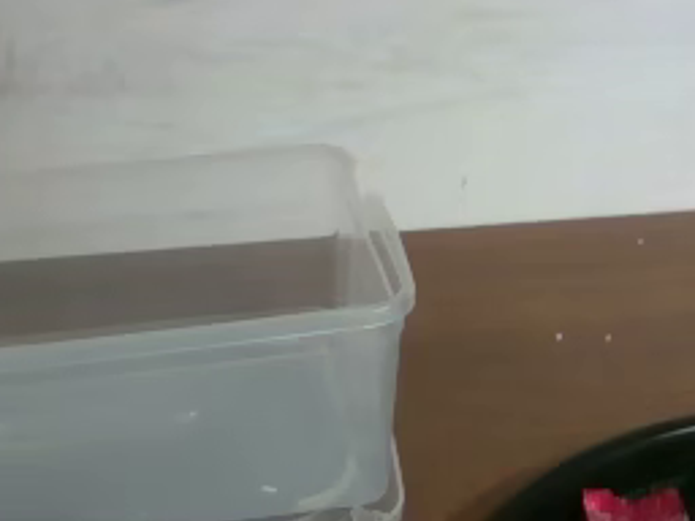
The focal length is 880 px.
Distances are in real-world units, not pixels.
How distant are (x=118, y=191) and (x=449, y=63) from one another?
24.2 centimetres

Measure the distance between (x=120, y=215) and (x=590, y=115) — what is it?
1.095 ft

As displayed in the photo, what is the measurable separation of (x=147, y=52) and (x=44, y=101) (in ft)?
0.26

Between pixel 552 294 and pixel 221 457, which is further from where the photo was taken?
pixel 552 294

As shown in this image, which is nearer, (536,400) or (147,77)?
(536,400)

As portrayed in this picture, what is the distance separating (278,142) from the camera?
0.62 meters

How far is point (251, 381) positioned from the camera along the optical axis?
0.32 metres

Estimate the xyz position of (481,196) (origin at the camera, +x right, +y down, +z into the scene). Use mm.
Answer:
(95, -44, 645)

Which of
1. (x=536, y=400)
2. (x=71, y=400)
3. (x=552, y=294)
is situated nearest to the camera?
(x=71, y=400)

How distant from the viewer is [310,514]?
0.36 meters

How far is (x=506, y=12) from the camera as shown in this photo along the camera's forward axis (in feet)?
1.96

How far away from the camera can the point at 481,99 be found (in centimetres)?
61.8

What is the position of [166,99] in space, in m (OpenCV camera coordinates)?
(-0.122, -0.107, 0.599)

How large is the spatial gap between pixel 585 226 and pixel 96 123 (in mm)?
348

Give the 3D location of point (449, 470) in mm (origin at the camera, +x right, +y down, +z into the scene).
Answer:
(45, 94, 391)

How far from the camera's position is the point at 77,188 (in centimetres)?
61.4

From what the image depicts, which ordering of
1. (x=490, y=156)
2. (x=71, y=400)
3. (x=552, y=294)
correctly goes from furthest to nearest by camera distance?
(x=490, y=156)
(x=552, y=294)
(x=71, y=400)

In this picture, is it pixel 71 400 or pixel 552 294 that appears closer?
pixel 71 400

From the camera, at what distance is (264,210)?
2.076ft

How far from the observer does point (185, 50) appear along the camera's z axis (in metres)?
0.59

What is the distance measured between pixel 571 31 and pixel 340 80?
0.15m

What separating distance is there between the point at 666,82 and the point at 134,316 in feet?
1.28

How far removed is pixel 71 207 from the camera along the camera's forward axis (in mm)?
618
